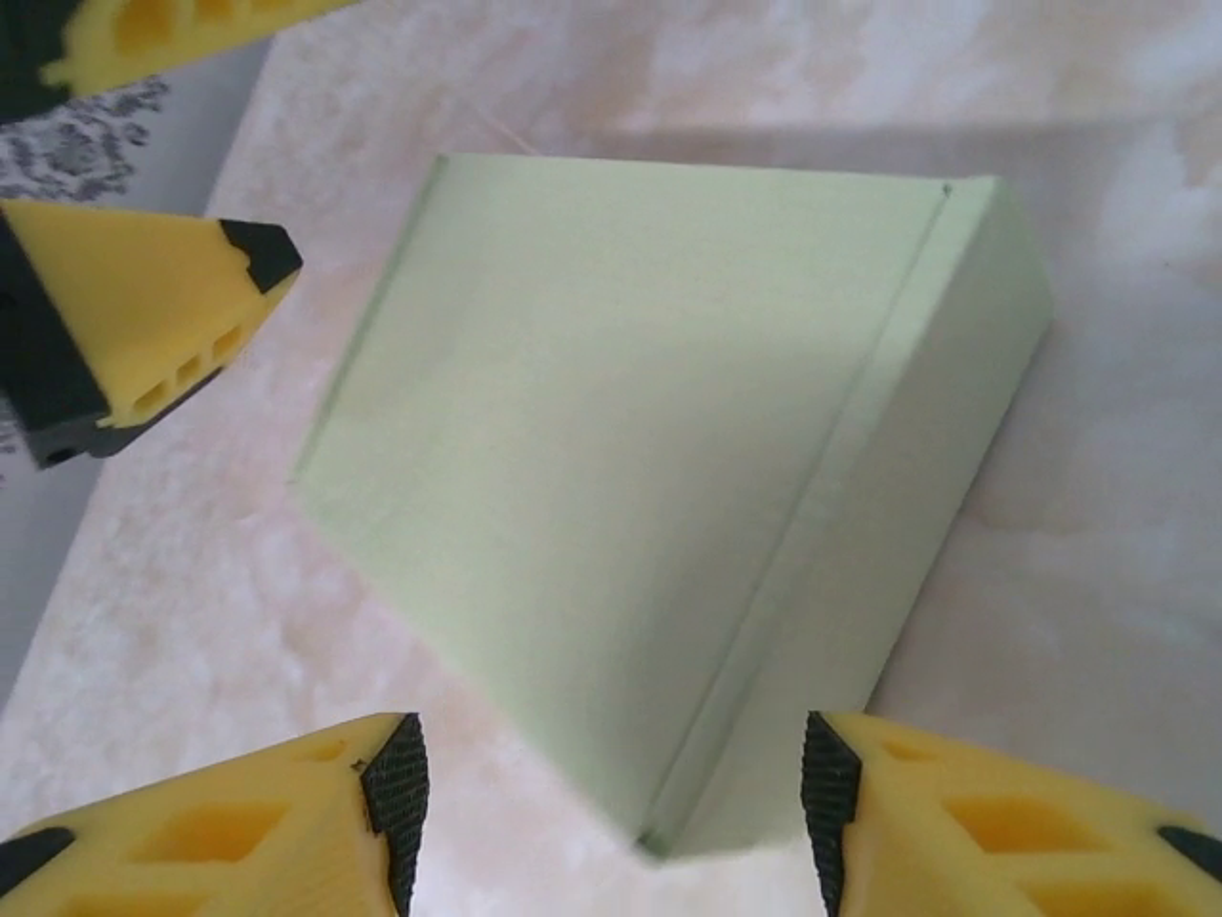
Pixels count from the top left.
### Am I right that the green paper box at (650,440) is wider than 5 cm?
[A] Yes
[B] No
[A] Yes

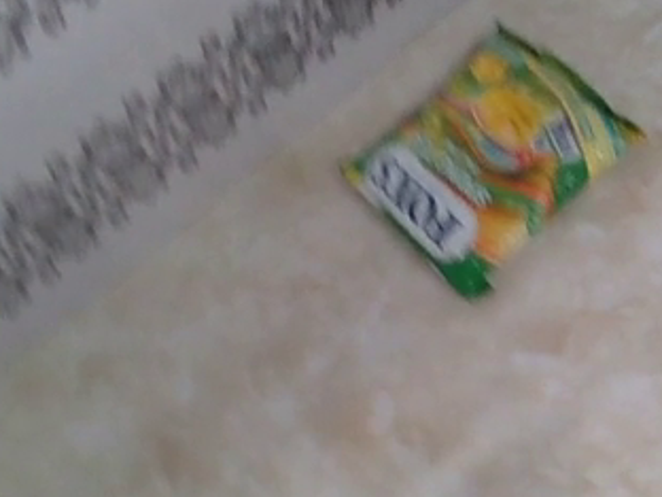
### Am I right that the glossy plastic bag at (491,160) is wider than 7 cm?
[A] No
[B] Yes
[B] Yes

